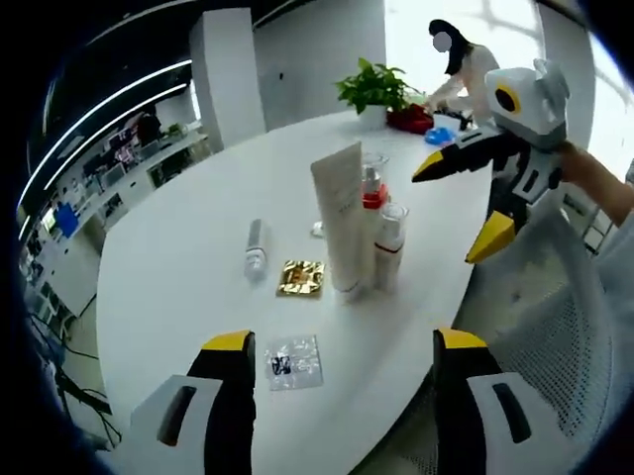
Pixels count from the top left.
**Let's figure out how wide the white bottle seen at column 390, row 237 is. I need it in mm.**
I'd say 29 millimetres.

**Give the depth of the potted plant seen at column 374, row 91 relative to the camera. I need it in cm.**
Roughly 72.8 centimetres.

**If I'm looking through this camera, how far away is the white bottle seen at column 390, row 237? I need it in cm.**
20.3 centimetres, roughly.

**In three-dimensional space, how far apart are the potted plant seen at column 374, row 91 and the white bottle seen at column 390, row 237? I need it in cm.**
Looks like 84.9 centimetres.

